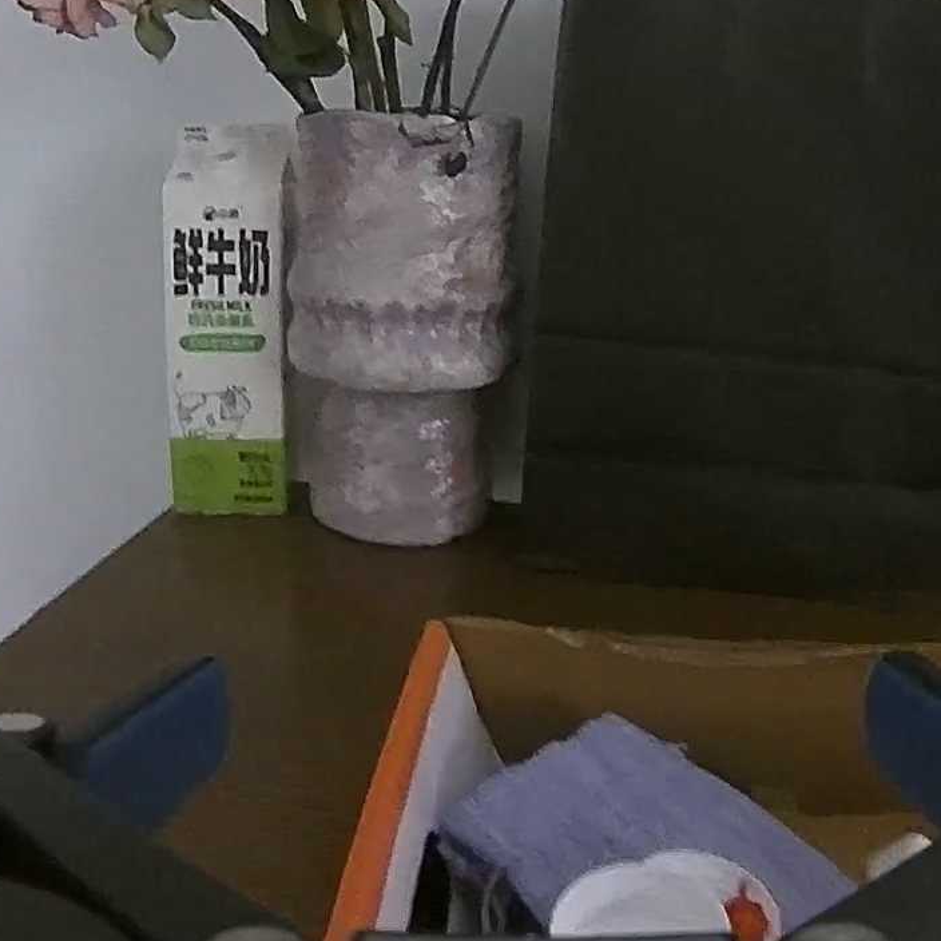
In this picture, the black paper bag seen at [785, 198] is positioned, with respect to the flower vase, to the right.
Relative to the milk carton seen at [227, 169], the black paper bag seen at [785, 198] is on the right in the image.
